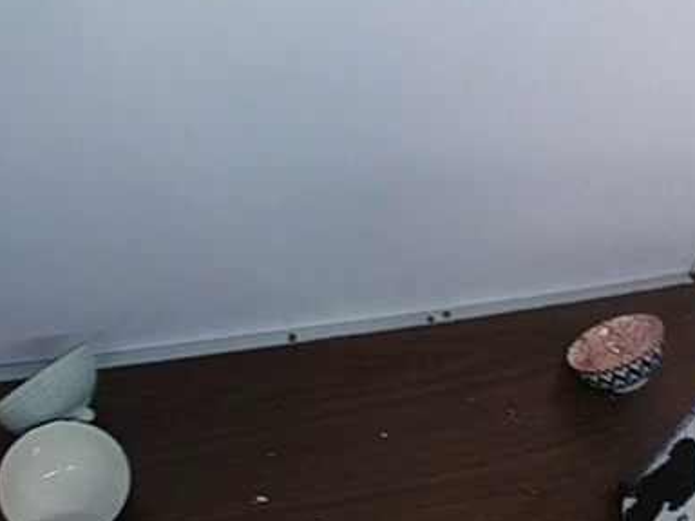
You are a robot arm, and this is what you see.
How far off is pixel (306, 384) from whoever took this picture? 61.0cm
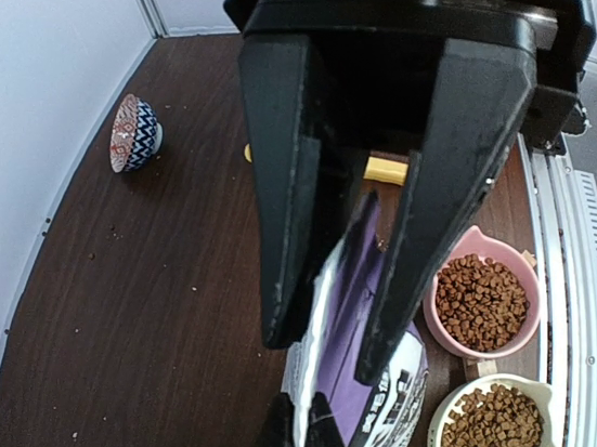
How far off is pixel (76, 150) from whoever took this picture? 56.7cm
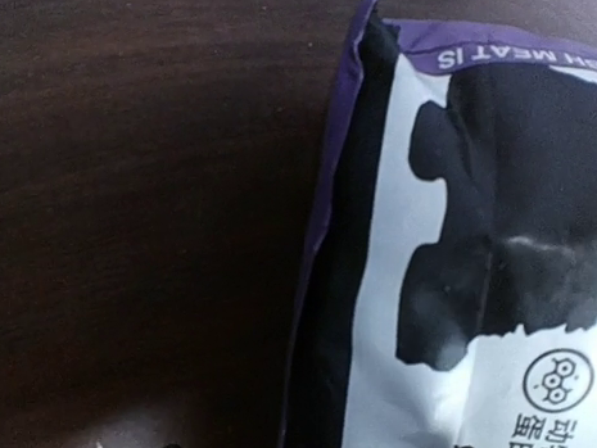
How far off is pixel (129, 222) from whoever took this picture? 12.9cm
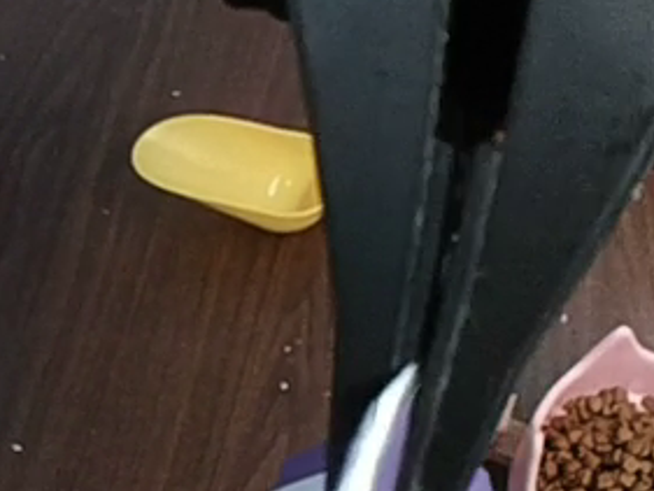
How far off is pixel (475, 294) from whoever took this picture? 8.2cm
